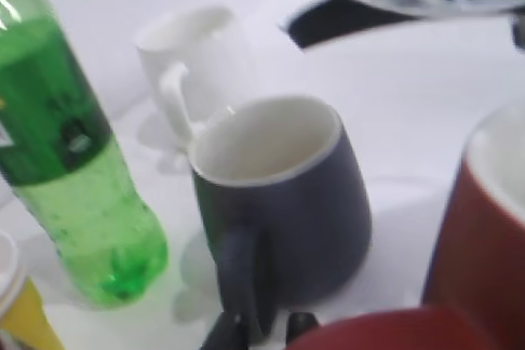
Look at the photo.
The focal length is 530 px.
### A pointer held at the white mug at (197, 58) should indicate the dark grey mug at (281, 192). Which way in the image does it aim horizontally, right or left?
Right

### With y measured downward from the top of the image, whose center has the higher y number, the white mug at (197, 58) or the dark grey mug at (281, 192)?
The dark grey mug

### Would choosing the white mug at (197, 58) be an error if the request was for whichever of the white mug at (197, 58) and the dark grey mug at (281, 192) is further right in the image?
Yes

